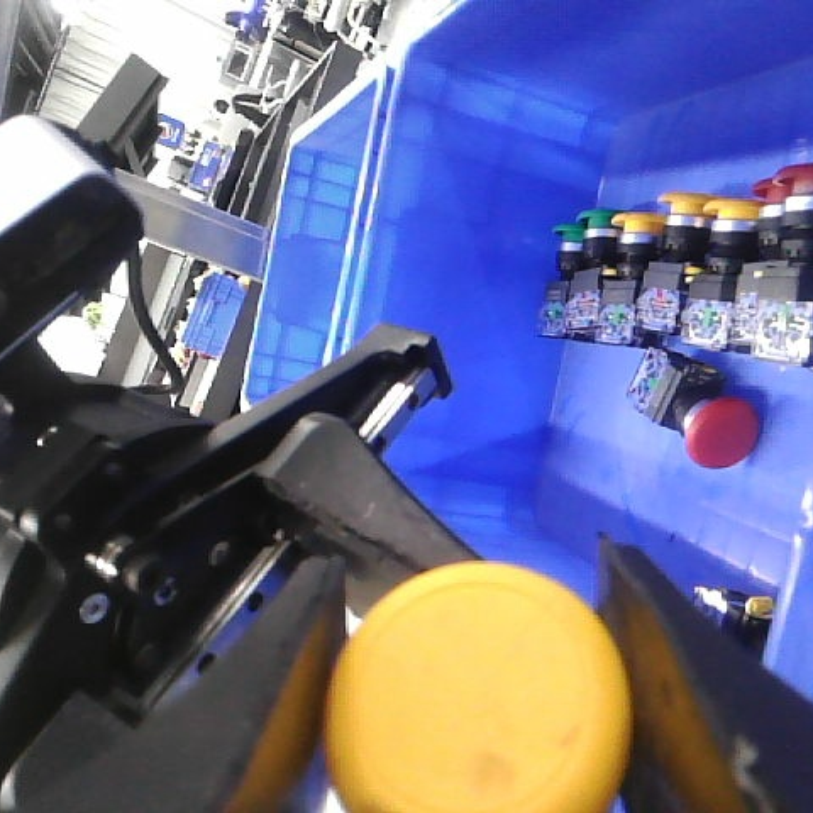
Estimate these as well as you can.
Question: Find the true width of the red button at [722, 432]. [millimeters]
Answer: It measures about 35 millimeters.

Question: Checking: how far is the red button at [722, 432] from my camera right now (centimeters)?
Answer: Approximately 40.9 centimeters.

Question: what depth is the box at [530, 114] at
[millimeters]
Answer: It's 565 millimeters away.

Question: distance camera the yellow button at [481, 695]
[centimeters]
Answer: It's 9.3 centimeters away.

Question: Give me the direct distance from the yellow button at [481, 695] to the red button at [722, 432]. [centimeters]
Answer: Best guess: 34.0 centimeters.

